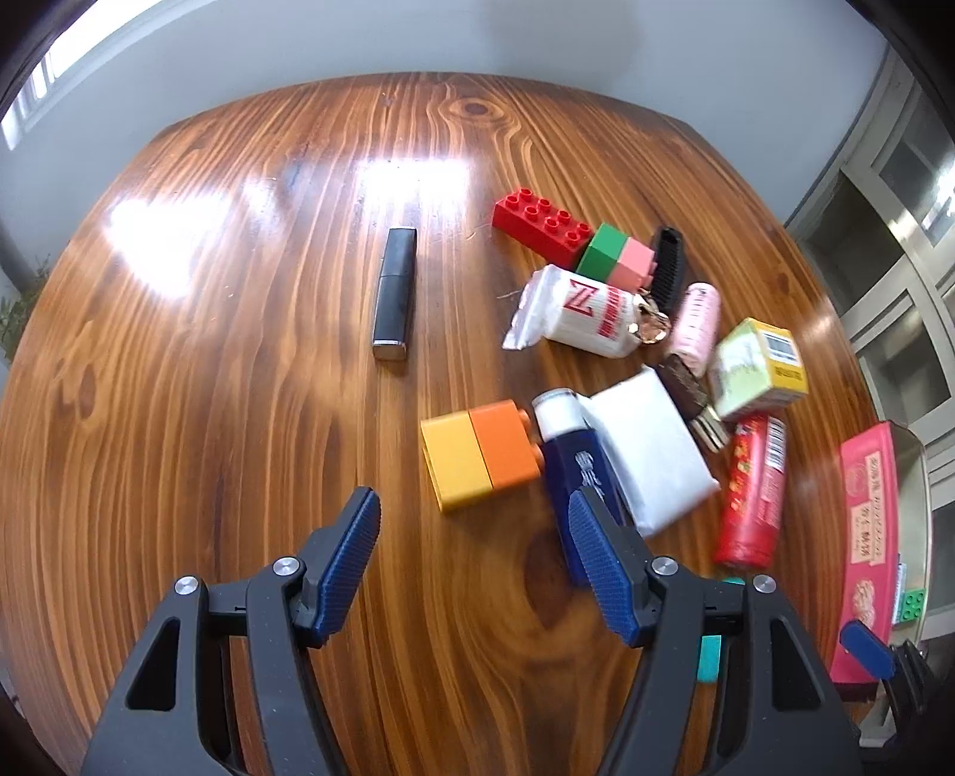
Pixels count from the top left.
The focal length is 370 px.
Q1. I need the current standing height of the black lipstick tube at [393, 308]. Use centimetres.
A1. 1.9

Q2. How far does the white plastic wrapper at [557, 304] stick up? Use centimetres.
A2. 3.8

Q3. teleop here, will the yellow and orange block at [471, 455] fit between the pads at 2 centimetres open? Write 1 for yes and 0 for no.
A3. 0

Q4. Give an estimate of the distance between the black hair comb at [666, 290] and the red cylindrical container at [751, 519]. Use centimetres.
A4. 15.1

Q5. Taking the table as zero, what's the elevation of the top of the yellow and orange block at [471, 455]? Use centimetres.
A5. 3.2

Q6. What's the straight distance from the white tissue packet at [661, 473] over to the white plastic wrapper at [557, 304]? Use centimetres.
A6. 9.4

